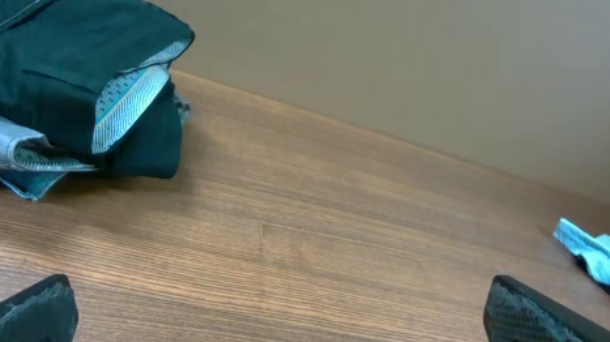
Input: The gripper should point straight at the dark garment located at (5, 20). How far must it move in each in-plane direction (cm)?
Output: Before approaching the dark garment located at (5, 20), the arm must first move 20.2 centimeters left and 2.1 centimeters up.
Input: How far away along the pointing direction is the dark garment located at (5, 20) from the gripper fingertips (cm)?
Output: The axial distance from the jaws to the dark garment located at (5, 20) is 24.2 centimeters.
